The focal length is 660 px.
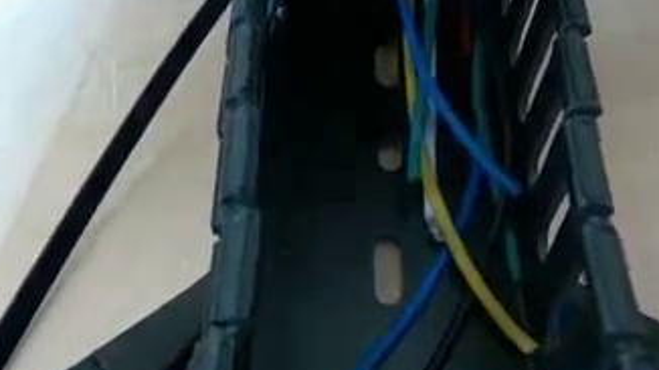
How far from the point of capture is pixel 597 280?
8.2cm

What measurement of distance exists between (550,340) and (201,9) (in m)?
0.114

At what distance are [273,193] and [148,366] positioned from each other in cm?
6.3

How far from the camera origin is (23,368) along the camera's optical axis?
11.9 cm

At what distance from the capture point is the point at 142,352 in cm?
7.4

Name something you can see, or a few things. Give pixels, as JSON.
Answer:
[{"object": "cables", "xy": [453, 239]}]

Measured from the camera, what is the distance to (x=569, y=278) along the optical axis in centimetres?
9.0

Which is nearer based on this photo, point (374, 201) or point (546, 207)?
point (546, 207)

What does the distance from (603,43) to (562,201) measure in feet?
0.229

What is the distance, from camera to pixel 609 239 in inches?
3.31

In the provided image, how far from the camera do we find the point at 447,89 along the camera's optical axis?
13.6 cm

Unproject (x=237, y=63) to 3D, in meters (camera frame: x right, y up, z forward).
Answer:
(-0.013, 0.017, 0.090)

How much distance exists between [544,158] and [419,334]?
3.7 cm

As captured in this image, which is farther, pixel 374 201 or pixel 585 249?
pixel 374 201

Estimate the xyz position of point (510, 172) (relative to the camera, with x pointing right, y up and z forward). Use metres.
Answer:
(0.034, 0.002, 0.122)

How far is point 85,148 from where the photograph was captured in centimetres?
14.3

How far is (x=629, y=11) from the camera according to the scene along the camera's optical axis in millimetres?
158

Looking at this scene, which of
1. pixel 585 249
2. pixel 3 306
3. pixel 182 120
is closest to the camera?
pixel 585 249
